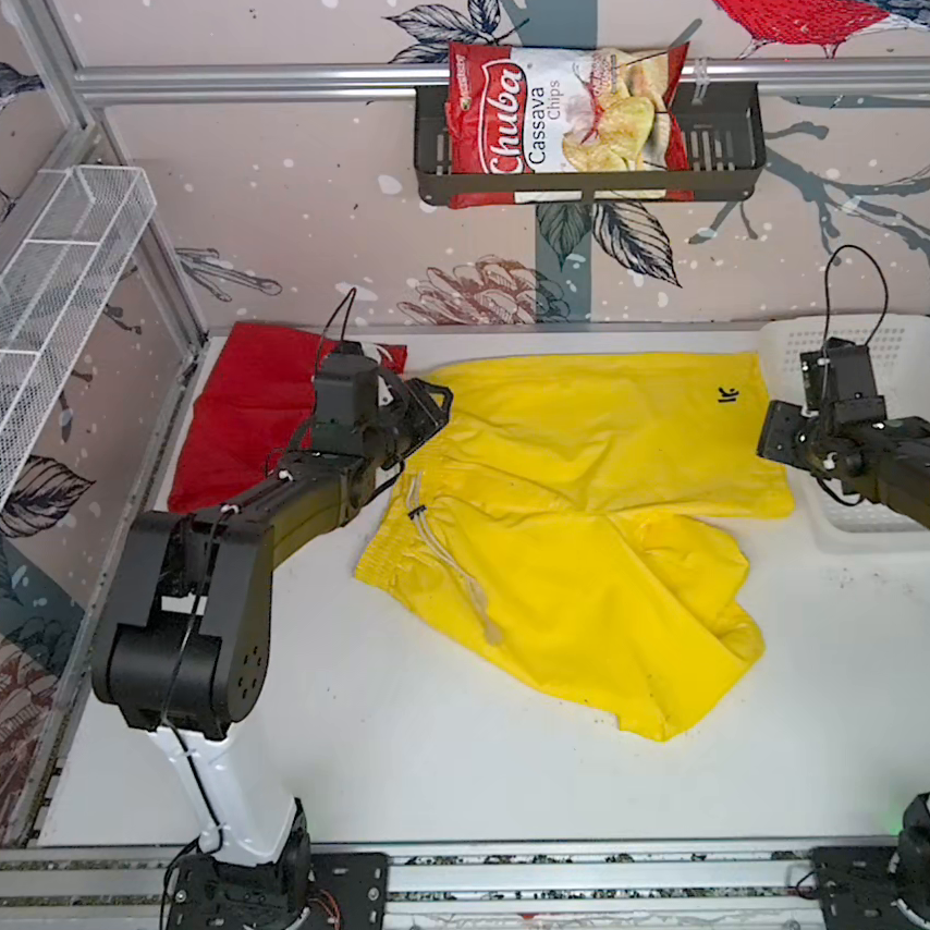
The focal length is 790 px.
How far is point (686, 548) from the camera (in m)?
0.963
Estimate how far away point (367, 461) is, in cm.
77.1
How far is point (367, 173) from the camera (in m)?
1.099
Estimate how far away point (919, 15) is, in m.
0.940
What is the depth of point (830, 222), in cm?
116.9
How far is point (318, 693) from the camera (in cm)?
87.5
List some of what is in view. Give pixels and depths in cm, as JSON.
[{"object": "horizontal aluminium frame bar", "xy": [712, 80], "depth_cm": 93.5}, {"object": "red cassava chips bag", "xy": [514, 111], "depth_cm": 90.7}]
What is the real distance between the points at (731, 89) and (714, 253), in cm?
30.9
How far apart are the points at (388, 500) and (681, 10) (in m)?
0.705
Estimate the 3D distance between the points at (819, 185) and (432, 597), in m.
0.771
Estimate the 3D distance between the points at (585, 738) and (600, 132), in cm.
67.2
